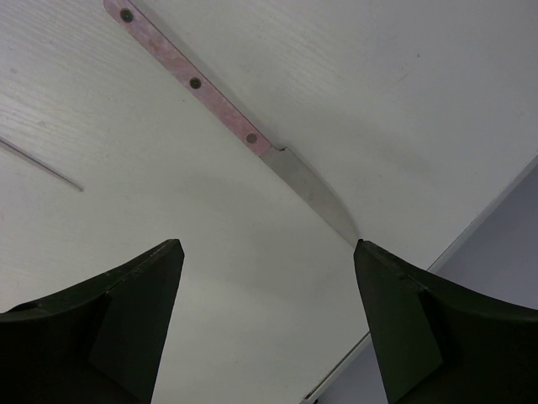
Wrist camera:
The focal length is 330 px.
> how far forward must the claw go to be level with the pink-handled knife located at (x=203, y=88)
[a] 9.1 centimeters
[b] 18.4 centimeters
[a]
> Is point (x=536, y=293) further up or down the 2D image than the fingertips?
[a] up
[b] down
[b]
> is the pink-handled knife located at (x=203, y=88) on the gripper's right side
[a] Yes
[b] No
[b]
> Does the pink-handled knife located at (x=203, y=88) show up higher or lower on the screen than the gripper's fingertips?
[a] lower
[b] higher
[b]
